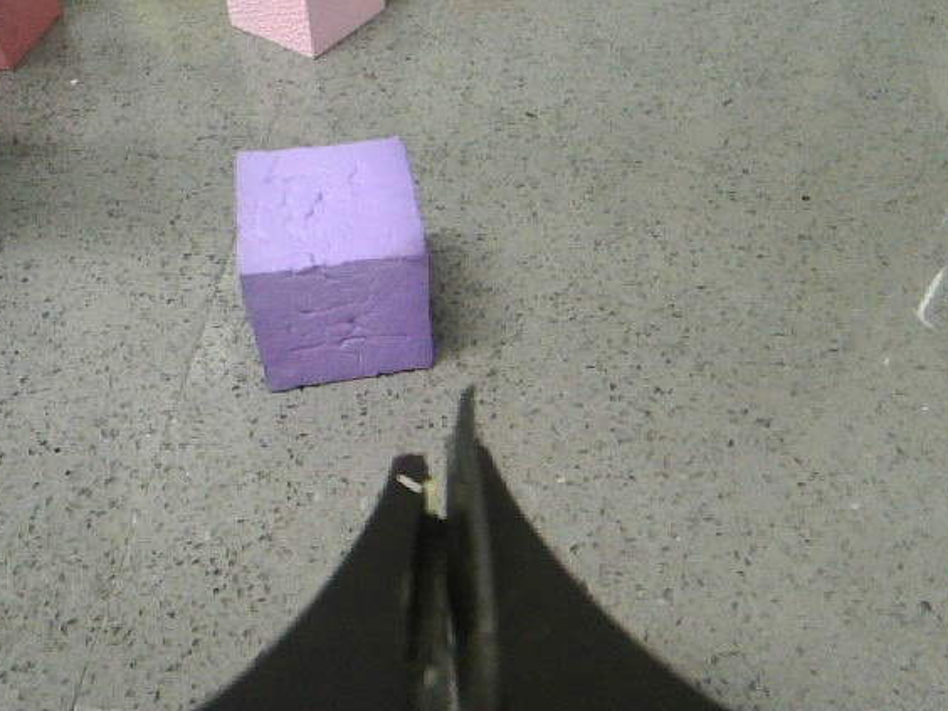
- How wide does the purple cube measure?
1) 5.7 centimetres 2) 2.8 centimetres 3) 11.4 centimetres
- 1)
